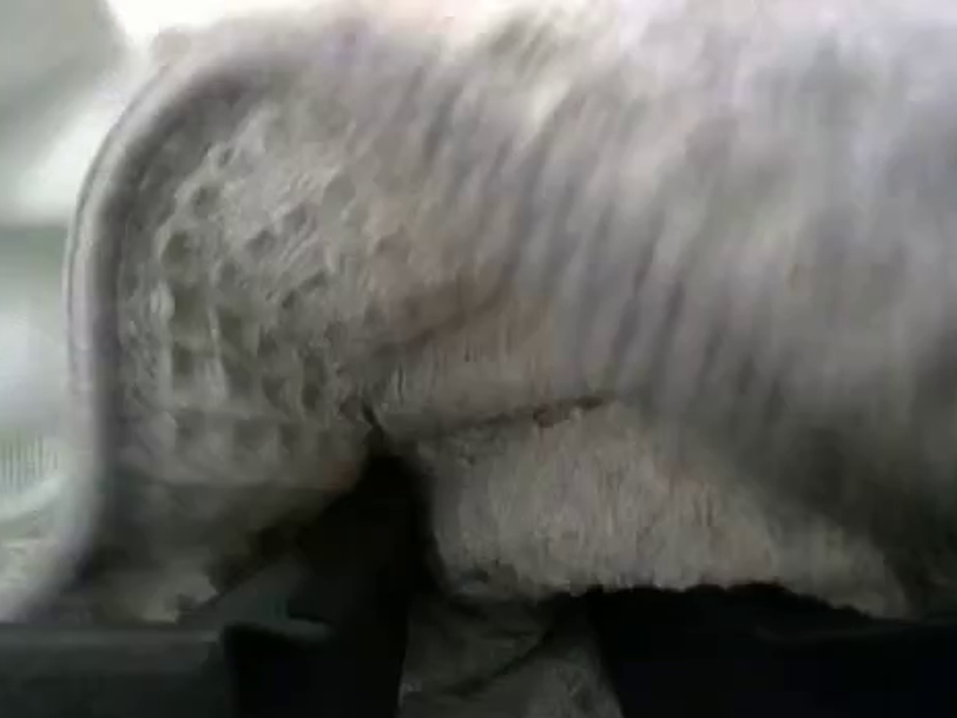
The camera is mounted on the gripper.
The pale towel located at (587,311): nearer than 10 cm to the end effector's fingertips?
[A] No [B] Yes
B
